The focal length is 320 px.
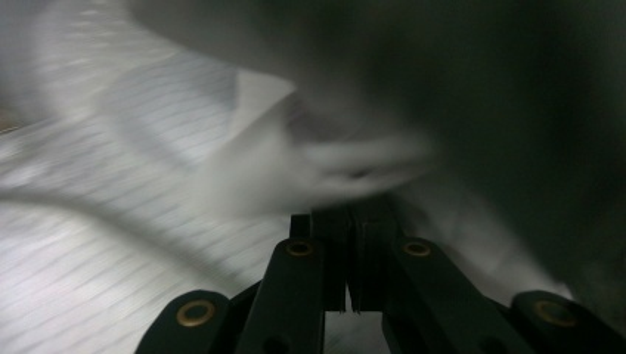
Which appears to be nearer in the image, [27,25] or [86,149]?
[86,149]

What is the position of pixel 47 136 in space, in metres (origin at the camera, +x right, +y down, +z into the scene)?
(-0.105, -0.016, 0.127)

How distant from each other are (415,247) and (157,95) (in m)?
0.123

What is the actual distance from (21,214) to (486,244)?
0.509 ft

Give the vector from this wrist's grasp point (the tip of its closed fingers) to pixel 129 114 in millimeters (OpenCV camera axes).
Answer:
(-85, -33, 20)

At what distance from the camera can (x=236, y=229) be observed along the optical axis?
0.362ft

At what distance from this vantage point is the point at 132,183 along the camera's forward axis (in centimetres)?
11.8

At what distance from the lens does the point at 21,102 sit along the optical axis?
0.135m

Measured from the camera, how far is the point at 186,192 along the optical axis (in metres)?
0.117

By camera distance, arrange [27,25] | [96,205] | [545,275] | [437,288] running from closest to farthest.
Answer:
[437,288], [545,275], [96,205], [27,25]

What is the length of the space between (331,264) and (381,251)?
1.3cm

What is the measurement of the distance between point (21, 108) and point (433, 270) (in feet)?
0.554

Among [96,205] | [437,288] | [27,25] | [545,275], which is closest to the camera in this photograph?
[437,288]

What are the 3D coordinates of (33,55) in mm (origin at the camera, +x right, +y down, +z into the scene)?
(-128, -56, 146)

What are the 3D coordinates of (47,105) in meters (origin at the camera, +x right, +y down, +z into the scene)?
(-0.112, -0.030, 0.134)

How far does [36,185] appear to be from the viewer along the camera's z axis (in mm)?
117

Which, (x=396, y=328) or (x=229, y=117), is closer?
(x=396, y=328)

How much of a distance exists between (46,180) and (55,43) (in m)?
0.075

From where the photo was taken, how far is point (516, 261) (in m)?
0.095

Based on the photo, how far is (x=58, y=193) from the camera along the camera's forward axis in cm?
11.5

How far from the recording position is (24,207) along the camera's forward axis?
11.2 centimetres

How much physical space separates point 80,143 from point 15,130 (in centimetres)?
2.9

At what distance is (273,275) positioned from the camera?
0.062 m

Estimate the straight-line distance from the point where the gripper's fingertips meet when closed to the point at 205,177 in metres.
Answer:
0.050

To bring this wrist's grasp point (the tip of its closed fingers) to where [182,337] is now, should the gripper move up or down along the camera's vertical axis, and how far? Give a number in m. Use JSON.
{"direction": "down", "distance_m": 0.018}

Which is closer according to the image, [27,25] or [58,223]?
[58,223]

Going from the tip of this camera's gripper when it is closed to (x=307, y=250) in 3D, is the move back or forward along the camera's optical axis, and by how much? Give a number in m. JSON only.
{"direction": "back", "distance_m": 0.040}
